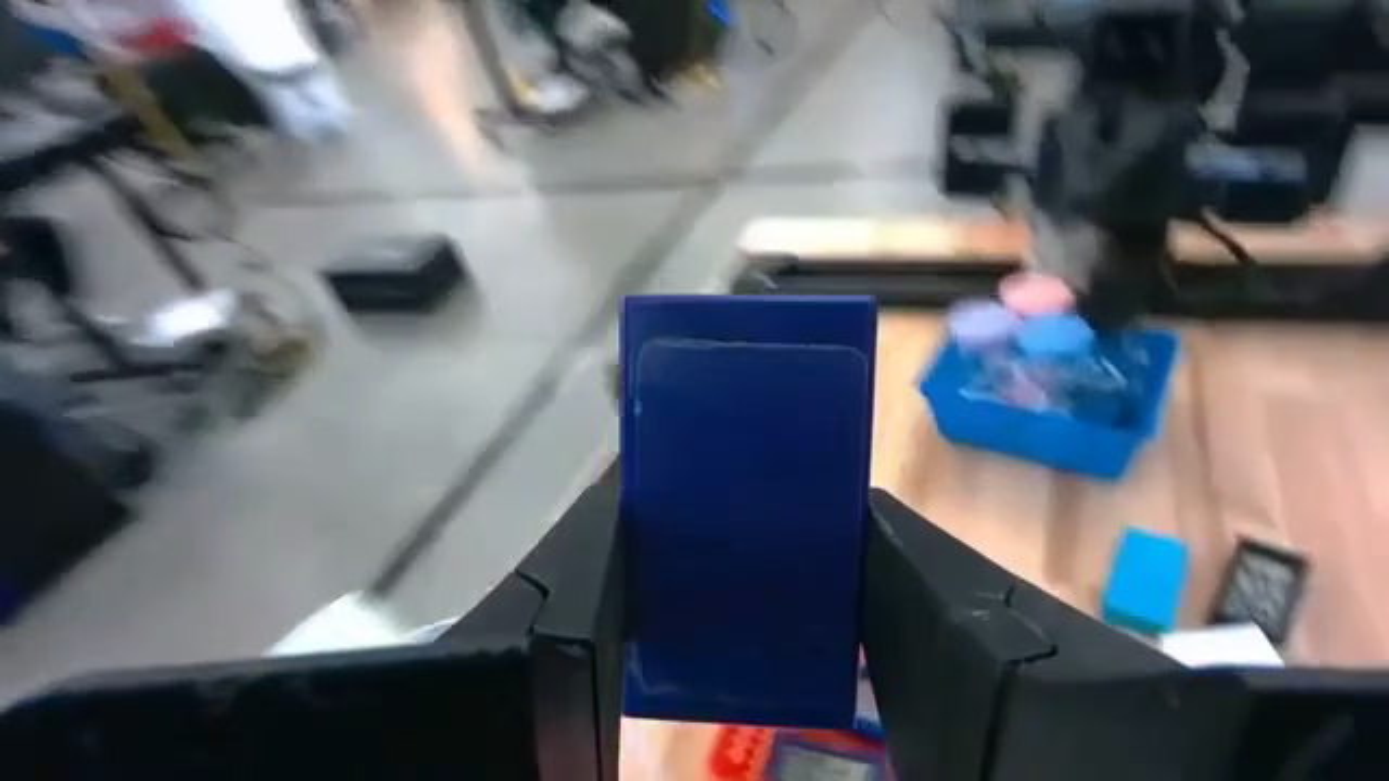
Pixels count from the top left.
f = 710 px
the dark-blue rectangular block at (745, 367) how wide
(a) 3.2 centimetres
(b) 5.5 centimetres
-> (a) 3.2 centimetres
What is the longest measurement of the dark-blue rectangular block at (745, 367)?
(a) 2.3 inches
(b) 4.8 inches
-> (a) 2.3 inches
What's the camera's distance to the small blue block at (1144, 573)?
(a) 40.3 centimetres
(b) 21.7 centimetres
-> (a) 40.3 centimetres
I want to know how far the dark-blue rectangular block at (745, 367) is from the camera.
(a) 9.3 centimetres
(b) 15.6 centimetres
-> (a) 9.3 centimetres
